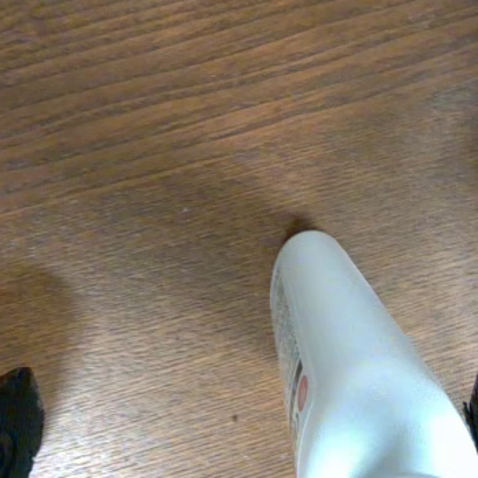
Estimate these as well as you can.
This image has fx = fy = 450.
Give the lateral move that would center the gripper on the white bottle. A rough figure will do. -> Right by 2 cm
